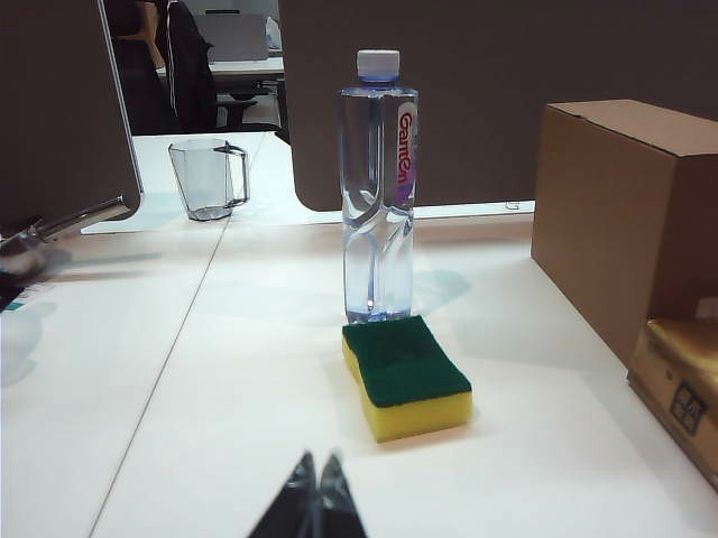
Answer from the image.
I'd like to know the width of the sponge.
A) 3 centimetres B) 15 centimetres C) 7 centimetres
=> C) 7 centimetres
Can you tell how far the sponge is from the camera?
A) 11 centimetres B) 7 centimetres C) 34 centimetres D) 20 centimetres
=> C) 34 centimetres
